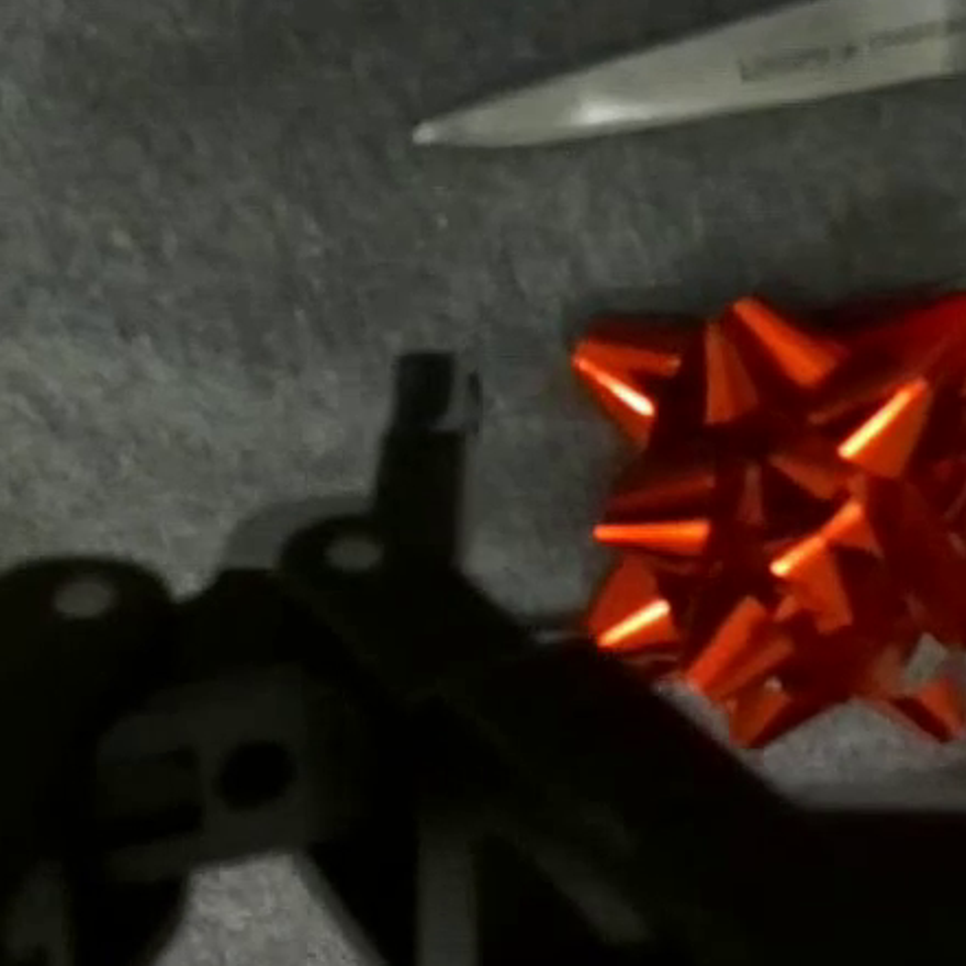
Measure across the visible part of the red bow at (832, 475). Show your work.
True span ≈ 4.5 cm
Edge pixels: (827, 309), (840, 704)
Span in the image = √((840 − 827)² + (704 − 309)²) = 395 px
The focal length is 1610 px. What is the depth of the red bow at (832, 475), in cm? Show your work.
Depth = focal length × true span / span in the image = 1610 × 4.5 / 395 = 18.3 cm
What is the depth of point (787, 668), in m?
0.183
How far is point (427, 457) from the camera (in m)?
0.136
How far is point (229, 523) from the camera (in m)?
0.208
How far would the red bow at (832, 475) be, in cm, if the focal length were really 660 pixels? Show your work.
Depth = focal length × true span / span in the image = 660 × 4.5 / 395 = 7.5 cm
